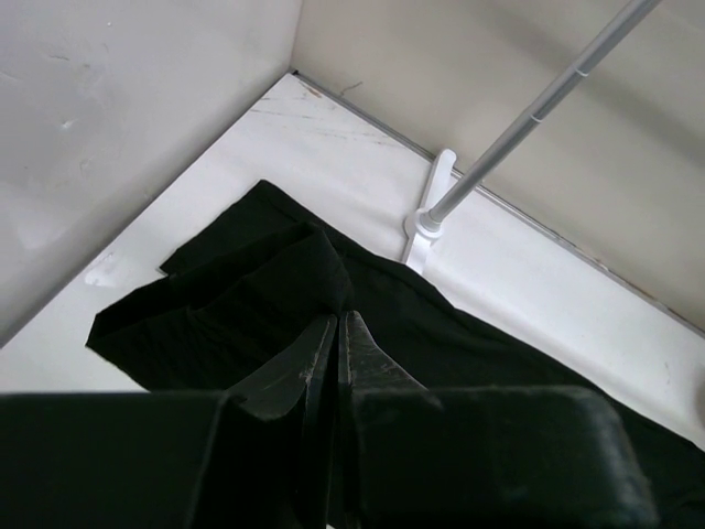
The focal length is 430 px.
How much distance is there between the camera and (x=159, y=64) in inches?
17.01

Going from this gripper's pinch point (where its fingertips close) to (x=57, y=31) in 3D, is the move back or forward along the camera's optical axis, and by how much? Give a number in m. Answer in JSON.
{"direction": "forward", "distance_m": 0.156}

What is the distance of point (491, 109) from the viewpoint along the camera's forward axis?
0.696m

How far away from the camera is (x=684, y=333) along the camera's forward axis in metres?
0.807

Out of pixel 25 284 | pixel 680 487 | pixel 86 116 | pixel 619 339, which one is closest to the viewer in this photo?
pixel 86 116

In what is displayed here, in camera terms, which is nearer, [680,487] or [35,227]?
[35,227]

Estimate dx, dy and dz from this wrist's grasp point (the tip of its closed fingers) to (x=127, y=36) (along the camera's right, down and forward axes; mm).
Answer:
(-192, -219, 220)

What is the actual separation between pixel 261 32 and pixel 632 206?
2.163ft

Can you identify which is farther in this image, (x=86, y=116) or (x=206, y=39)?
(x=206, y=39)

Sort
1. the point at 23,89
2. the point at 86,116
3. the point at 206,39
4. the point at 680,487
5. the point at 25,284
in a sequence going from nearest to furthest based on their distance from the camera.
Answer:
the point at 23,89
the point at 86,116
the point at 25,284
the point at 206,39
the point at 680,487

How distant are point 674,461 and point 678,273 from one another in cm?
34.2

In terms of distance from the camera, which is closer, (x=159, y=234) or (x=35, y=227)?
(x=35, y=227)

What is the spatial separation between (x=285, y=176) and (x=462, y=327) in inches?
13.26

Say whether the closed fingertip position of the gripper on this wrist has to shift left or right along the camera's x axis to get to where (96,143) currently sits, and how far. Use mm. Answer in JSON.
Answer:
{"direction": "left", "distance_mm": 243}

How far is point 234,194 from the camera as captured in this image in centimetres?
59.1

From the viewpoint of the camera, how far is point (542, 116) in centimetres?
46.8

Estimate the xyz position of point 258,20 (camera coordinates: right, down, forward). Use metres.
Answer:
(-0.131, -0.338, 0.576)

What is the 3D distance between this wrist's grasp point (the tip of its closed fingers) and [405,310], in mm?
442

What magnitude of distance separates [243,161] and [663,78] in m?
0.589

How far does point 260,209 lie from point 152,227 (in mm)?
138

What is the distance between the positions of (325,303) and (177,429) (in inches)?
4.92

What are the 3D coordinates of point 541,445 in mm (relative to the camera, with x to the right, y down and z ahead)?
(14, 13, 31)

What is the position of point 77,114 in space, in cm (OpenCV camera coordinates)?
(-23.8, -13.4, 36.6)

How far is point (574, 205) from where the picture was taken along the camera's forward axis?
76.9 cm

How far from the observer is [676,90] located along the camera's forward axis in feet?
1.907

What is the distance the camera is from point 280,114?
0.694 m

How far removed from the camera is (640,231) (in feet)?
2.490
